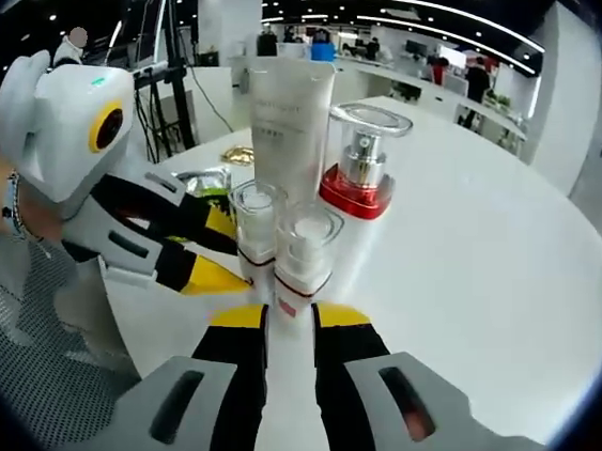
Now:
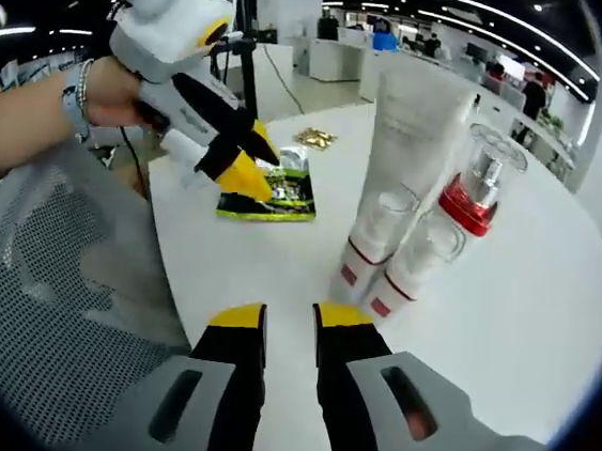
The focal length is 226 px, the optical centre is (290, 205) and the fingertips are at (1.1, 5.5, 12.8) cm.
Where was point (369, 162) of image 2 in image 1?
[254, 168]
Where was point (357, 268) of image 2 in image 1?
[252, 273]
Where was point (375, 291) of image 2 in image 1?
[277, 292]
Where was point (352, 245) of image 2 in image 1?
[241, 250]
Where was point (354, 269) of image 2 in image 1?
[251, 274]
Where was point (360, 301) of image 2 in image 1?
[273, 304]
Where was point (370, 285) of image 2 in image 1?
[272, 288]
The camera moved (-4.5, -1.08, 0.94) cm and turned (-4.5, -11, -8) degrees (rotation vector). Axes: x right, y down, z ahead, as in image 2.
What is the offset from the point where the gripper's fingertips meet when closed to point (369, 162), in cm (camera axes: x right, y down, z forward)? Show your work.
Match in image 1: (254, 168)
Lens distortion: small
Corrected for the turn = (254, 168) rotated by (4.5, 11, 8) degrees = (304, 148)
Shift in x = 304 - 369 = -65 px
Pixels from centre = 304 - 290 = 14 px
Depth = (focal length · move right - pixels from centre · move ahead) / shift = (226 · (-4.5) - 14 · 0.94) / (-65) = (-1017 - 13.16) / (-65) = -1030.16 / (-65) = 15.8 cm
Right of the camera ≈ 5.8 cm
Down from the camera ≈ -3.2 cm
From the fingertips = (right, down, depth) - fingertips = (5.8, -3.2, 15.8) - (1.1, 5.5, 12.8) = (4.7, -8.7, 3.0) cm
Between the fingers? no
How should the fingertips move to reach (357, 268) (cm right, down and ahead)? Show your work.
Match in image 1: (252, 273)
Lens distortion: small
Corrected for the turn = (252, 273) rotated by (4.5, 11, 8) degrees = (288, 250)
Shift in x = 288 - 357 = -69 px
Pixels from centre = 288 - 290 = -2 px
Depth = (focal length · move right - pixels from centre · move ahead) / shift = (226 · (-4.5) - (-2) · 0.94) / (-69) = (-1017 - (-1.88)) / (-69) = -1015.12 / (-69) = 14.7 cm
Right of the camera ≈ 4.6 cm
Down from the camera ≈ 4.4 cm
From the fingertips = (right, down, depth) - fingertips = (4.6, 4.4, 14.7) - (1.1, 5.5, 12.8) = (3.5, -1.1, 1.9) cm
Between the fingers? no
